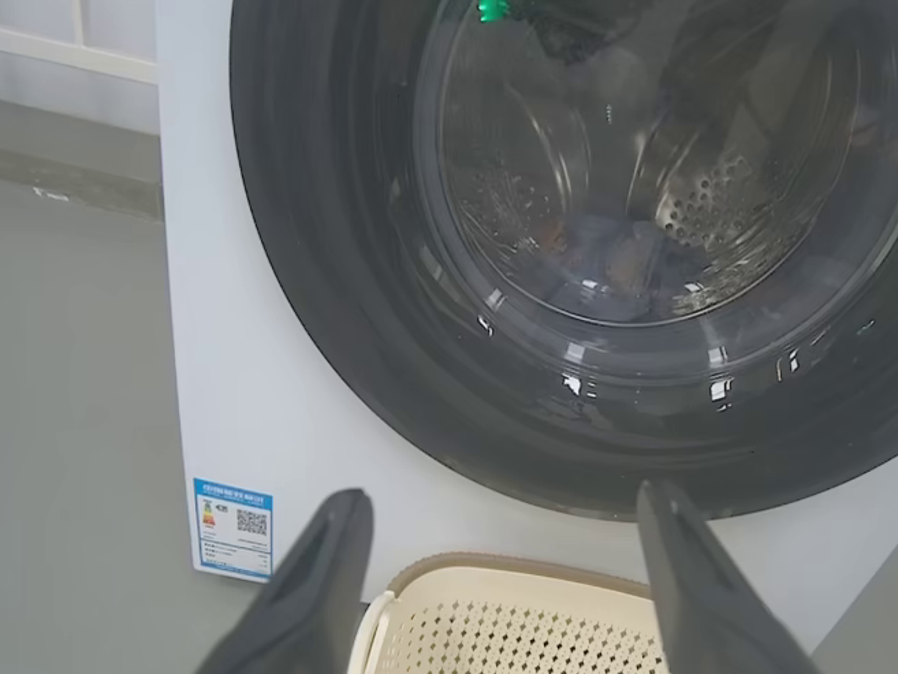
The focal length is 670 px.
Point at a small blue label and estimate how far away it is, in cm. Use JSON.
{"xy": [235, 513], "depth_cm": 53.7}
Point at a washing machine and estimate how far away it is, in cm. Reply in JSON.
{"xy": [655, 182], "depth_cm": 40.6}
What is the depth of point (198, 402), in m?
0.476
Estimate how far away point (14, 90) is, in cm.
99.2
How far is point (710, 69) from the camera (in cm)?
36.9
